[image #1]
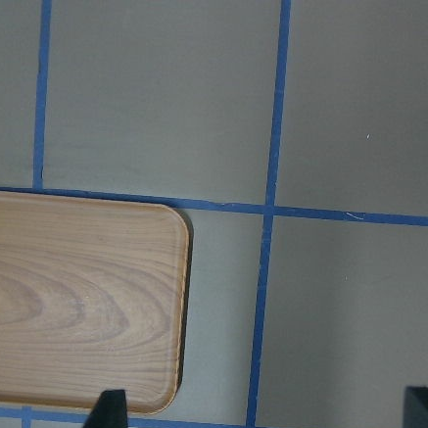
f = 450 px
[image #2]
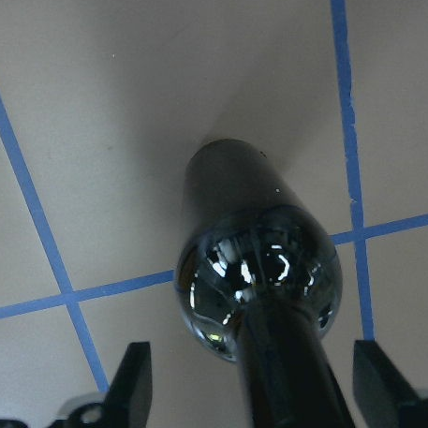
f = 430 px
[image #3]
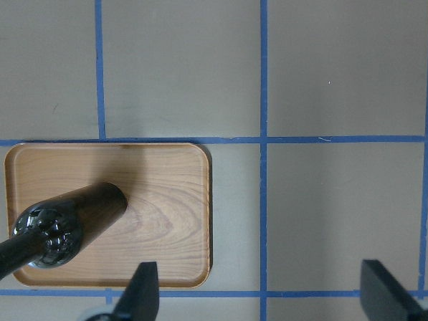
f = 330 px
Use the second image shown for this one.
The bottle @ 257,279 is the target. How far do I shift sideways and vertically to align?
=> 3 millimeters right, then 29 millimeters up
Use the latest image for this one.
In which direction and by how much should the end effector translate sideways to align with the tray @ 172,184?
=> 105 millimeters left
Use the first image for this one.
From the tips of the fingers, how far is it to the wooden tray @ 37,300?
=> around 388 millimeters
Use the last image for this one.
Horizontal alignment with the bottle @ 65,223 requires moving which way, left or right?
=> left
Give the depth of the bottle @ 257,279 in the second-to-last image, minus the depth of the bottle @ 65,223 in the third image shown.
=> -188 millimeters
